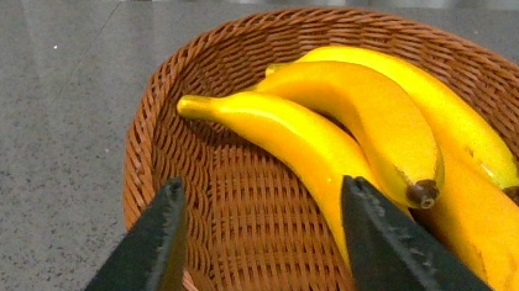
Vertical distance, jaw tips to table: 158 mm.
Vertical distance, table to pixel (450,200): 44 mm.
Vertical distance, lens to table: 227 mm.
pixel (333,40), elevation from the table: 49 mm.
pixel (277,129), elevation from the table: 44 mm.
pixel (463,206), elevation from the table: 46 mm.
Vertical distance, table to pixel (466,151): 42 mm.
